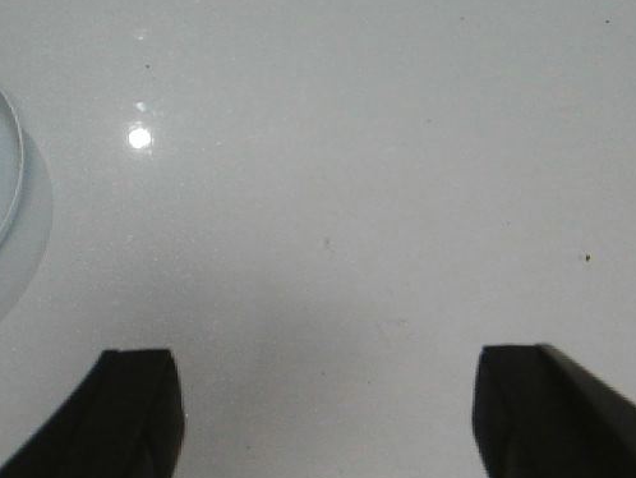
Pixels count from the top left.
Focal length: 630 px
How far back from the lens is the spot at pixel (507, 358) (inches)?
4.2 inches.
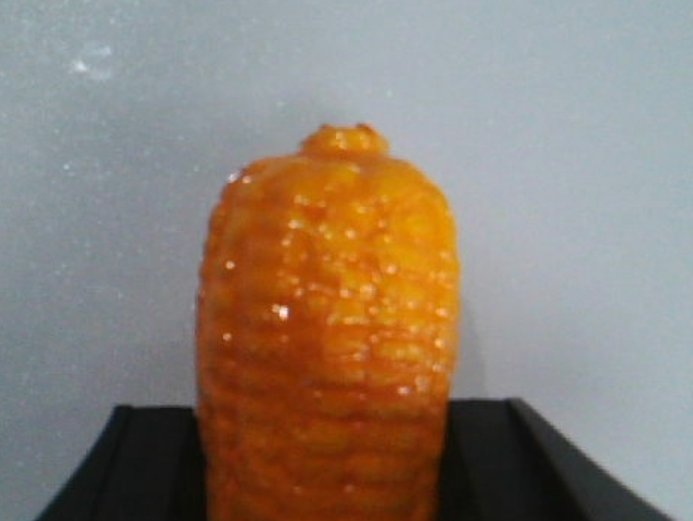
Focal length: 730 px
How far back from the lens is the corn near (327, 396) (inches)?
3.8 inches.
